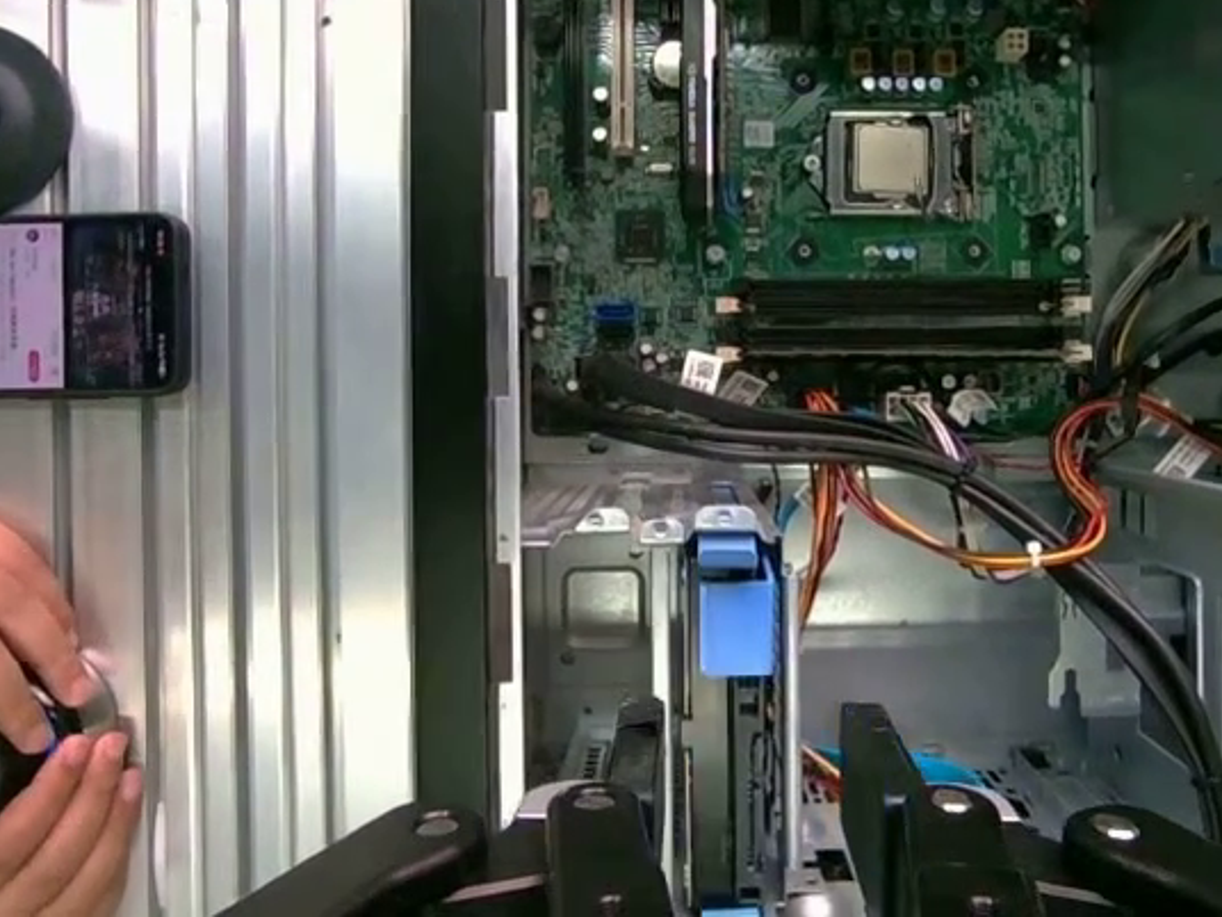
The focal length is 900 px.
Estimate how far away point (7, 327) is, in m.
0.386
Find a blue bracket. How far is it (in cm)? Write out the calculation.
Position in the image: (735, 564)
Edges: (736, 532), (739, 675)
Apparent size = sqrt((739 - 736)^2 + (675 - 532)^2) = 143 px
Real size ≈ 4.0 cm
Depth = focal length * real size / apparent size = 900 * 4.0 / 143 = 25.2 cm
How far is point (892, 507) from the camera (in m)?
0.411
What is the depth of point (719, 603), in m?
0.250
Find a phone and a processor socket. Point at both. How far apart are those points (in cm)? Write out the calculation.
Phone: at (80, 295), depth ≈ 38.6 cm
Processor socket: at (888, 158), depth ≈ 38.6 cm
Gap in the image plane ≈ 35.3 cm
Depth gap = 38.6 - 38.6 = 0.0 cm
Distance = sqrt(gap in the image plane^2 + depth gap^2) = sqrt(35.3^2 + 0.0^2) = 35.3 cm
